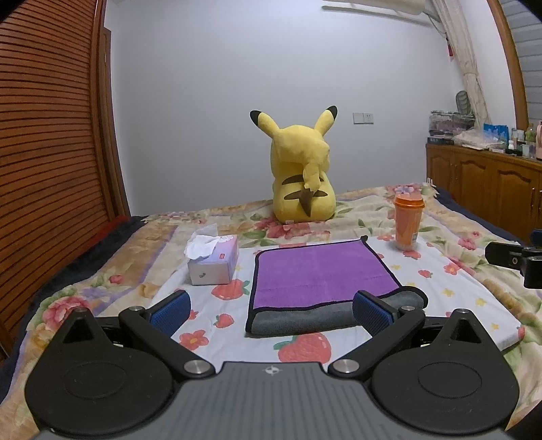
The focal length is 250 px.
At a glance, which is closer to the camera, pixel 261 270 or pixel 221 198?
pixel 261 270

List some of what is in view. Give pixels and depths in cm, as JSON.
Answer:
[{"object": "wooden cabinet", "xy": [484, 186], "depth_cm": 117.0}, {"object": "yellow plush toy", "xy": [301, 179], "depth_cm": 87.0}, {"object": "lid", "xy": [409, 201], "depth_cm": 54.7}, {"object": "tissue box", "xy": [212, 262], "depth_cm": 51.7}, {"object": "towel", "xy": [318, 271], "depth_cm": 54.3}]

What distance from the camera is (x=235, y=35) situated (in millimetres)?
1447

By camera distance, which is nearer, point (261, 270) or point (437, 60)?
point (261, 270)

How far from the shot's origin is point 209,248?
557mm

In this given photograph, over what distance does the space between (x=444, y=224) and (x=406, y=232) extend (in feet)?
1.134

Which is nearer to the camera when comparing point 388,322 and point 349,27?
point 388,322

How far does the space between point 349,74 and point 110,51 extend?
6.608 feet

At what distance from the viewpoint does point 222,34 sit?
4.718ft

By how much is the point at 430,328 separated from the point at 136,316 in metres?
0.116

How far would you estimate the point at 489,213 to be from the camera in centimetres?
115.9

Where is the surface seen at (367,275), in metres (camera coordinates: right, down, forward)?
(0.198, 0.087, 0.504)

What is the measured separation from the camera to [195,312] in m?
0.439

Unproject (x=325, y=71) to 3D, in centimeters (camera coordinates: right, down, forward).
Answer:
(38.6, -122.5, 158.5)

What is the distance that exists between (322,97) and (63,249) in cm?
183.3

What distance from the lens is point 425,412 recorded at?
0.037 metres

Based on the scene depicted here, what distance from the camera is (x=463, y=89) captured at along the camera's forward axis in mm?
1425

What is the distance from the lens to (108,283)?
0.538 meters
